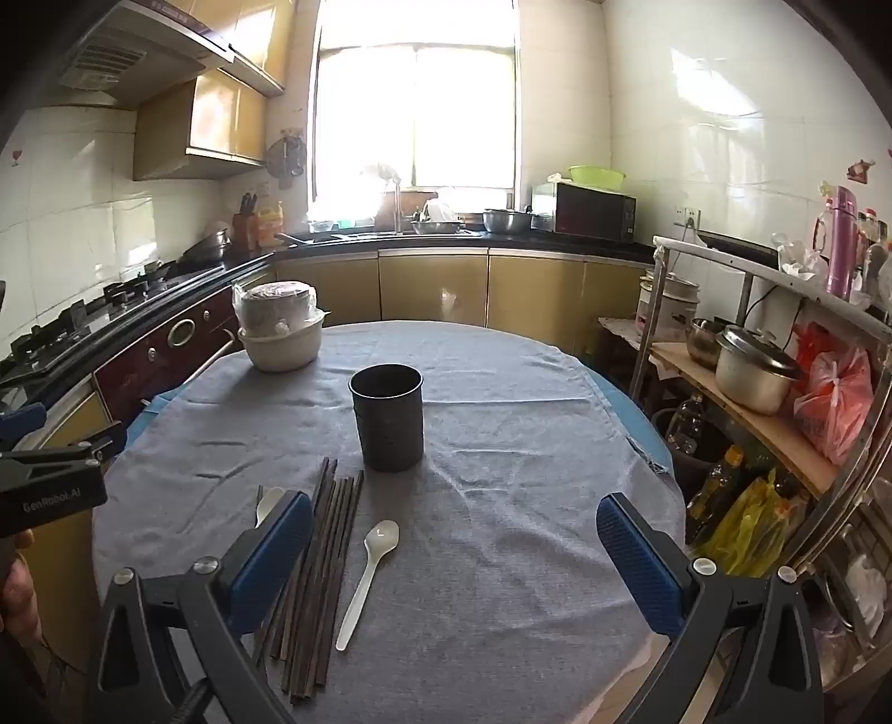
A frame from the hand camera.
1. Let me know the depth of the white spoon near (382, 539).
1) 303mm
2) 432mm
1
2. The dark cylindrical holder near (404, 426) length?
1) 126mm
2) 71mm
1
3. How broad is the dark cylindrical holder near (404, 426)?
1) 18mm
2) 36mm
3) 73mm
3
